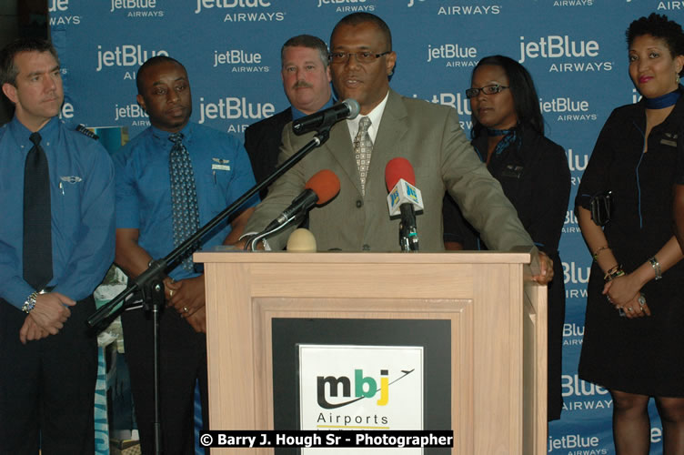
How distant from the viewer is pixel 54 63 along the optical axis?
3.45 m

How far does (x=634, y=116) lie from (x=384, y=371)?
2.52m

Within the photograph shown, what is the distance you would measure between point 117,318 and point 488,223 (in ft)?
8.91

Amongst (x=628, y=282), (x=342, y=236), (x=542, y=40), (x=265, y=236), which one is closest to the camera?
(x=265, y=236)

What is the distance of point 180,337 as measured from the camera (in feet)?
11.6

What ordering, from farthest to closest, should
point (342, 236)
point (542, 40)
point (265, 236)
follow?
point (542, 40)
point (342, 236)
point (265, 236)

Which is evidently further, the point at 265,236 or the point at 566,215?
the point at 566,215

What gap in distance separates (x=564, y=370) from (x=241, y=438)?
2.89 m

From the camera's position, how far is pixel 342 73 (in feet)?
8.41

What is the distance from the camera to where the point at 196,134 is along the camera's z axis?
12.1 ft

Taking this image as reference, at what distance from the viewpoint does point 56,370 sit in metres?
3.28

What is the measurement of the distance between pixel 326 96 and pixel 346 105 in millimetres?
1797

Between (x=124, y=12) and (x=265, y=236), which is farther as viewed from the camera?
(x=124, y=12)

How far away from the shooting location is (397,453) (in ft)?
5.41

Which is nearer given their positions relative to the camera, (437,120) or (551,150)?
(437,120)

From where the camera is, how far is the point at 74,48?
13.8 ft

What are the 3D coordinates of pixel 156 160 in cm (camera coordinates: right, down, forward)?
(-97, -35, 358)

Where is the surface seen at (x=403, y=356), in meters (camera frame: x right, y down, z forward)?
(0.15, 0.31, 1.64)

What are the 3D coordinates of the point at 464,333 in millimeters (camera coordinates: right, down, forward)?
(292, 253, 1641)

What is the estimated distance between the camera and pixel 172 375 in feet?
11.7

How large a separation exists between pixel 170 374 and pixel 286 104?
1.74 meters

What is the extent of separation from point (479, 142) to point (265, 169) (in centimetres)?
120

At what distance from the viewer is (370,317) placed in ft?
5.46
